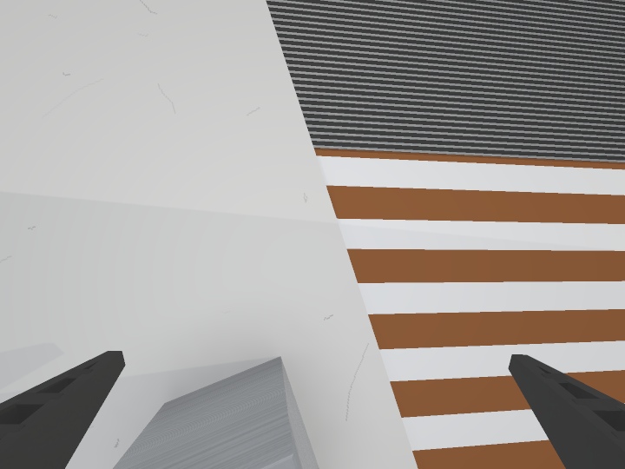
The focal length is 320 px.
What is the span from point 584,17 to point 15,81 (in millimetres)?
1897

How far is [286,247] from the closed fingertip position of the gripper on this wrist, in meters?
0.090

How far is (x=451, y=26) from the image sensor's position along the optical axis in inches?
48.52

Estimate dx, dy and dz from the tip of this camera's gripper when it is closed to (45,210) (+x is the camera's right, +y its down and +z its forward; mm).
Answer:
(-131, -45, 72)

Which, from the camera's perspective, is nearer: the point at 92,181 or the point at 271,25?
the point at 92,181

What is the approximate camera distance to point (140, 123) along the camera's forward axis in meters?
0.168

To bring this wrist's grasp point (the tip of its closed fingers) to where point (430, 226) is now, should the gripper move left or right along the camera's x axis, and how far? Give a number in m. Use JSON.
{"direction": "right", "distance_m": 0.067}

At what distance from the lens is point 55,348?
5.96 inches

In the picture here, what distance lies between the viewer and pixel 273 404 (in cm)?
10.8

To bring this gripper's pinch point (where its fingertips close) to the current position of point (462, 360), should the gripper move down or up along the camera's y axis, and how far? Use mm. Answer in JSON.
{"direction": "down", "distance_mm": 36}

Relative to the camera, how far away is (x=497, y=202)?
0.191 metres

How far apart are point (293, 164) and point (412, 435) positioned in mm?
157

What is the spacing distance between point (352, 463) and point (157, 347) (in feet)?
0.373

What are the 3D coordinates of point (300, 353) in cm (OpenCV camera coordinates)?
(-0.6, 6.1, 16.6)

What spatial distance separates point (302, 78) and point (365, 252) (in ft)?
3.622

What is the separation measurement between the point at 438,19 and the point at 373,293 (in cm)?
142.6

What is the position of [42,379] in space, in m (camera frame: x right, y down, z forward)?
(-0.125, 0.067, 0.149)

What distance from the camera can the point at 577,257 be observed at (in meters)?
0.194

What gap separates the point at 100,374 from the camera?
7.7cm

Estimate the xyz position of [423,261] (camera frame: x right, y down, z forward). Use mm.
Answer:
(62, 15, 181)

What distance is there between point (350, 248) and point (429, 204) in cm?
5.4

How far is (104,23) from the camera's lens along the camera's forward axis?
0.171m

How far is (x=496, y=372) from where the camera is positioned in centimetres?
17.9
